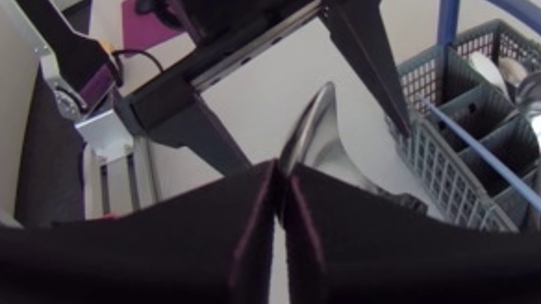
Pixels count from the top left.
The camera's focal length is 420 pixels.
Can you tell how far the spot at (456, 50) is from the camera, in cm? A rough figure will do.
Around 39 centimetres.
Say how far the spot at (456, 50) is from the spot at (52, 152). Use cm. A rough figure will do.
My estimate is 182 centimetres.
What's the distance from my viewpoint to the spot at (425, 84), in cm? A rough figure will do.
41 centimetres.
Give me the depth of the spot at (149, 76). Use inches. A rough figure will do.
That's 27 inches.
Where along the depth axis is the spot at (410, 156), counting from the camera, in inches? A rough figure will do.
That's 16 inches.
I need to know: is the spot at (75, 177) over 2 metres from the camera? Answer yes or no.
no
